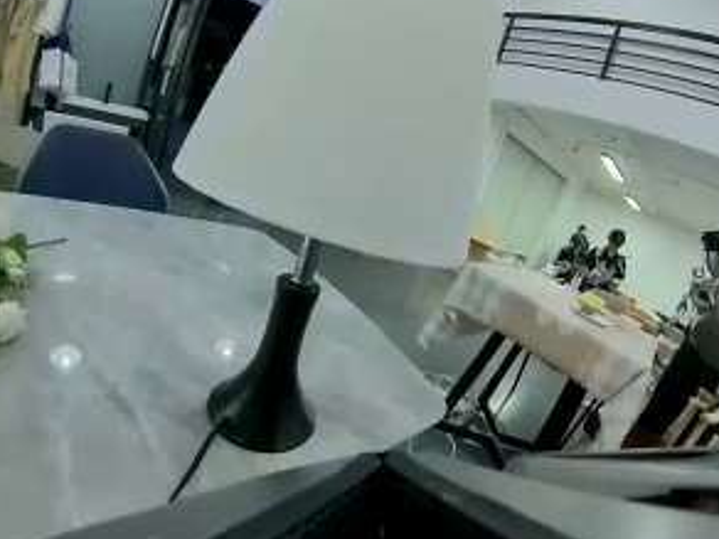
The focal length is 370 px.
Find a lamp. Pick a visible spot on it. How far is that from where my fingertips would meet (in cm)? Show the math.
Where the fingertips would meet: at (397, 444), depth ≈ 11.0 cm
Lamp: at (345, 124), depth ≈ 17.5 cm
Ahead = object depth - fingertip depth = 17.5 - 11.0 = 6.5 cm
Right of the fingertips ≈ -2.1 cm
Down from the fingertips ≈ -12.7 cm
Straight-line distance = √(ahead² + right² + down²) = √(6.5² + (-2.1)² + (-12.7)²) = 14.4 cm
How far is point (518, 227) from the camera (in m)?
5.524
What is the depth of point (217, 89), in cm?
19.3
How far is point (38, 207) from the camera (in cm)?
51.4
